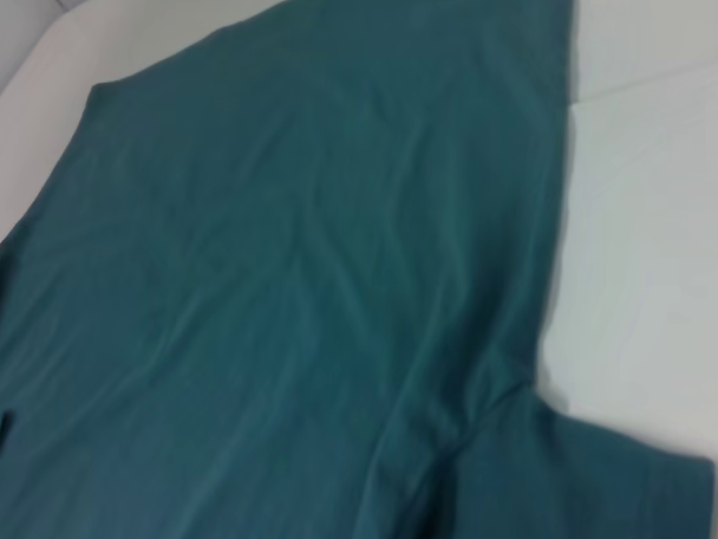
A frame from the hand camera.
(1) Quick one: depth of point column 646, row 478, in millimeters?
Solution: around 237 mm
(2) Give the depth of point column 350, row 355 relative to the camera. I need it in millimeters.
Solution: around 343 mm
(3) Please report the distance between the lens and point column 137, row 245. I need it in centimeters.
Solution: around 53.4 cm
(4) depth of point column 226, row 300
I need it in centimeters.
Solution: around 43.0 cm
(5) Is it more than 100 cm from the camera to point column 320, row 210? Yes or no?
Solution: no
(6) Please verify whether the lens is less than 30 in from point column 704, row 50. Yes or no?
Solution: yes
